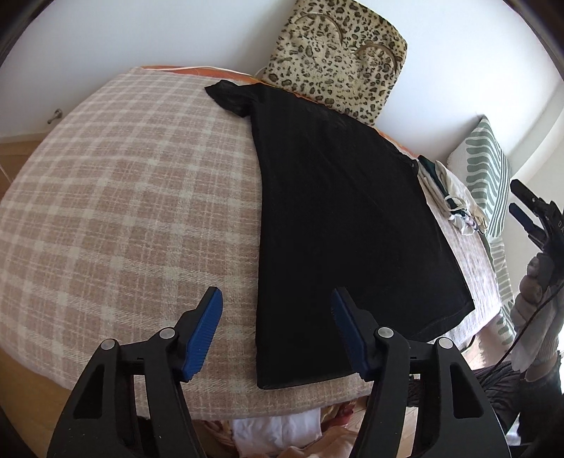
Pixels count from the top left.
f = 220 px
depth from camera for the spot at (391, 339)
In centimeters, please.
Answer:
roughly 7 cm
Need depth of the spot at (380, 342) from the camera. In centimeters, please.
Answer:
roughly 7 cm
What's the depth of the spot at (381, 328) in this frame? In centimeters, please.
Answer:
roughly 7 cm
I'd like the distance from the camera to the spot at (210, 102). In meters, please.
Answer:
roughly 0.31 m
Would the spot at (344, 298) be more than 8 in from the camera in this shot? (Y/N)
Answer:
N
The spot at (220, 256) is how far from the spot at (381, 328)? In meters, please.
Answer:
roughly 0.13 m
